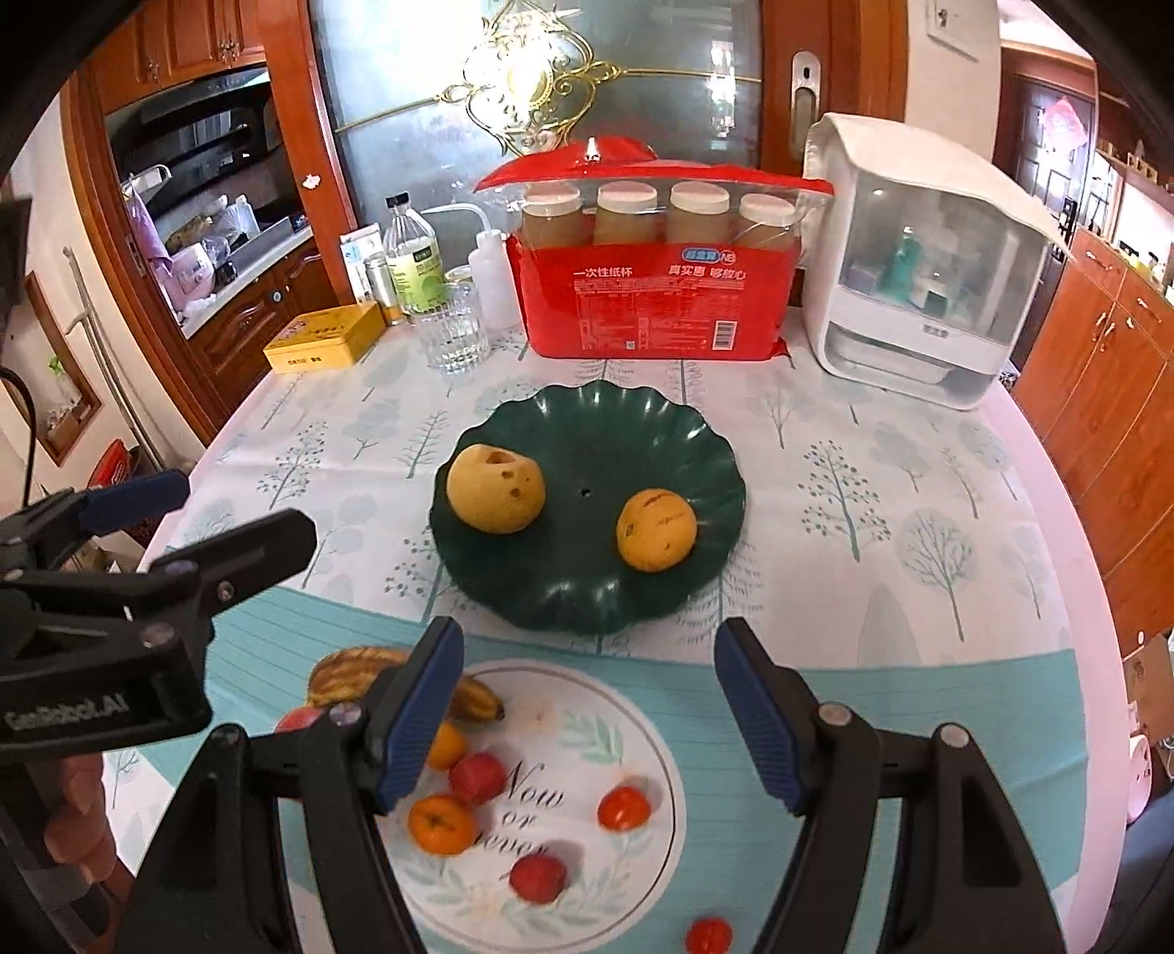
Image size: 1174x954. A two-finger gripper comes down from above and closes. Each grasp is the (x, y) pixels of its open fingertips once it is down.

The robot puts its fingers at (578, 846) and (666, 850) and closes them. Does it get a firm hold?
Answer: No

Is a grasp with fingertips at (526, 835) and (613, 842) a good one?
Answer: No

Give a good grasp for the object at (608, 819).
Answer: [[580, 809], [667, 809]]

